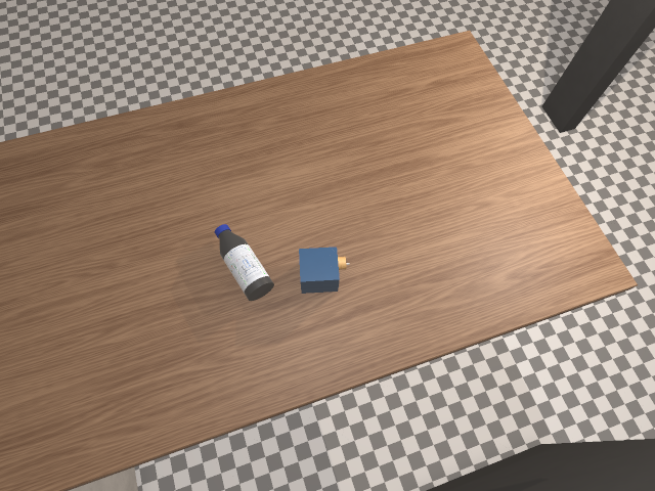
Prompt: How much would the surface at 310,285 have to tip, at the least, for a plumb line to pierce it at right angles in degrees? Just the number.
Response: 89

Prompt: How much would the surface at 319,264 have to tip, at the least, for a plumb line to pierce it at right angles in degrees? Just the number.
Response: 0

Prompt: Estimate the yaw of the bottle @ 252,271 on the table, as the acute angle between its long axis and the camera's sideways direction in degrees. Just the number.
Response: 56

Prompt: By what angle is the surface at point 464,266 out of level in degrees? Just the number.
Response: 0

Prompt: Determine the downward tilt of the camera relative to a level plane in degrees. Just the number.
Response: 65

